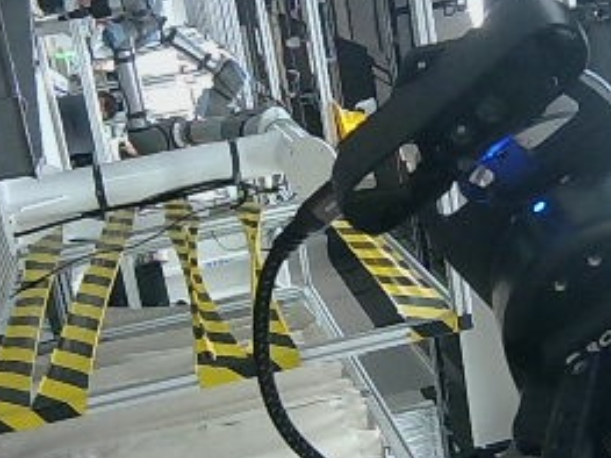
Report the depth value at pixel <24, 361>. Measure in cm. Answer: ~213.8 cm
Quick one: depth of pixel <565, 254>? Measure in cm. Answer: ~29.4 cm
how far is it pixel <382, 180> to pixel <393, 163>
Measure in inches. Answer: ~0.4 in
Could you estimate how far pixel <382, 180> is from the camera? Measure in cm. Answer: ~32.5 cm
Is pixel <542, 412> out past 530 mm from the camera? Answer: no
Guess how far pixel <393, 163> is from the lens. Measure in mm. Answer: ~315 mm
